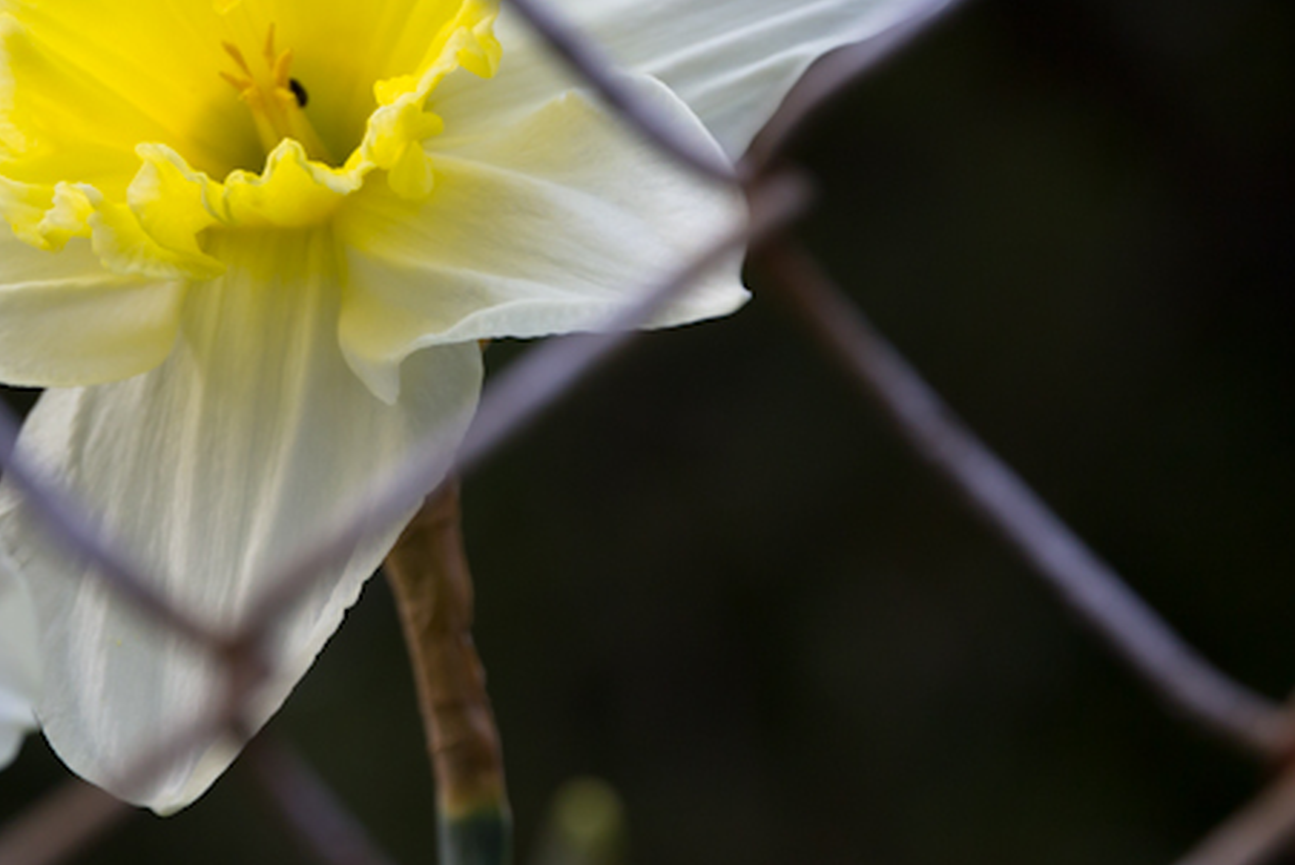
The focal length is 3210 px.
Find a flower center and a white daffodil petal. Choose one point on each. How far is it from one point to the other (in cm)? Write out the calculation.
Flower center: at (222, 10), depth ≈ 21.9 cm
White daffodil petal: at (216, 512), depth ≈ 20.4 cm
Offset across the image ≈ 3.2 cm
Depth offset = 21.9 - 20.4 = 1.5 cm
Distance = √(offset across the image² + depth offset²) = √(3.2² + 1.5²) = 3.5 cm
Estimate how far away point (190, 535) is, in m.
0.204
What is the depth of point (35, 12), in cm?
21.5
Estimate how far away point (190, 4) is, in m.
0.219
